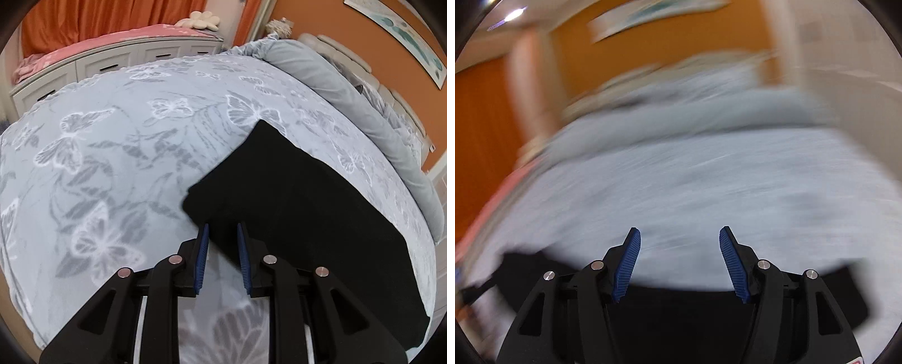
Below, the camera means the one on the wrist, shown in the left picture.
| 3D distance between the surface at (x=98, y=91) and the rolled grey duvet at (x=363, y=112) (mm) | 1010 |
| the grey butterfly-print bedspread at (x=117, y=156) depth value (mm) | 166 |
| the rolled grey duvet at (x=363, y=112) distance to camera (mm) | 582 |
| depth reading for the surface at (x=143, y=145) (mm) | 186 |
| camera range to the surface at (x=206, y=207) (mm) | 158 |
